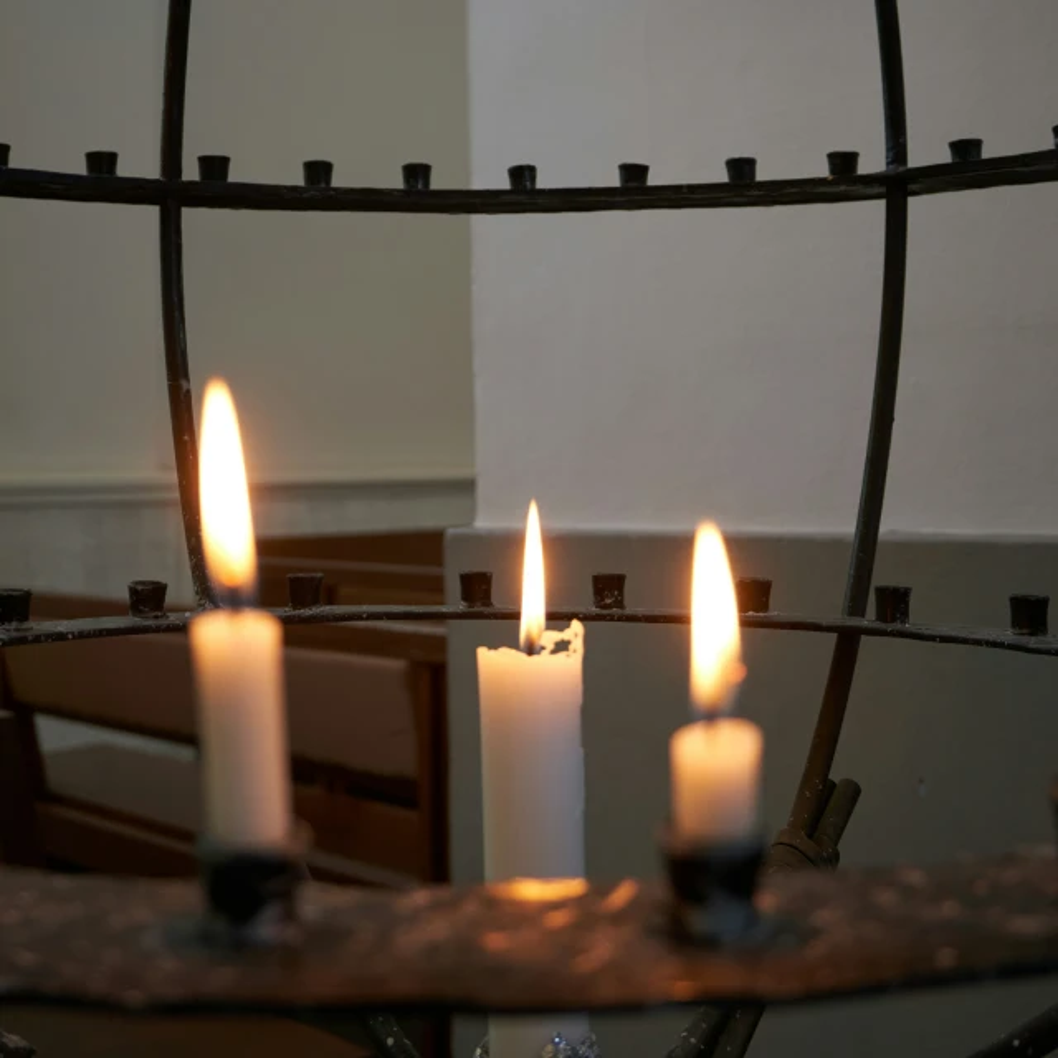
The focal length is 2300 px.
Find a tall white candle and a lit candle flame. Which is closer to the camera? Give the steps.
Tall white candle: pixel (238, 655), depth ≈ 29.8 cm
Lit candle flame: pixel (225, 495), depth ≈ 39.1 cm
Compare the depths: 29.8 < 39.1
Closer: tall white candle
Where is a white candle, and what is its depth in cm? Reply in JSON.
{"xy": [533, 771], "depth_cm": 46.1}
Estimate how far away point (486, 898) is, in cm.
30.3
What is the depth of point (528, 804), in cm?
46.2
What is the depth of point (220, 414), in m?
0.414
